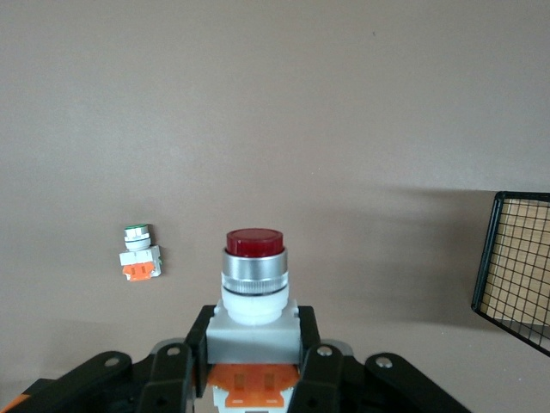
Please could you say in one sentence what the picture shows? The picture shows a black gripper holding a red-topped push-button-like part above a plain surface, with another such part on the left and a black mesh basket on the right.
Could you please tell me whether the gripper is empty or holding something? The gripper is holding something between its fingers.
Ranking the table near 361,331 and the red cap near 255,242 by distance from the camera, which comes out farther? It's the table.
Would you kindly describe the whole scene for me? A black gripper is holding a part with a red top, a silver ring and a white and orange body. A similar, smaller-looking part lies to the left on a plain greyish surface. At the right edge, part of a black wire mesh basket casts a shadow on the surface.
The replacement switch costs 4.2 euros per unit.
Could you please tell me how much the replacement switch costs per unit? The replacement switch costs 4.2 euros per unit.
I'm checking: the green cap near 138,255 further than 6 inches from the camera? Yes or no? yes
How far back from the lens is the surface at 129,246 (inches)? Approximately 15.0 inches.
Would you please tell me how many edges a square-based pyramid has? Eight edges
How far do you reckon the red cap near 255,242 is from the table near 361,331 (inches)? roughly 13.8 inches
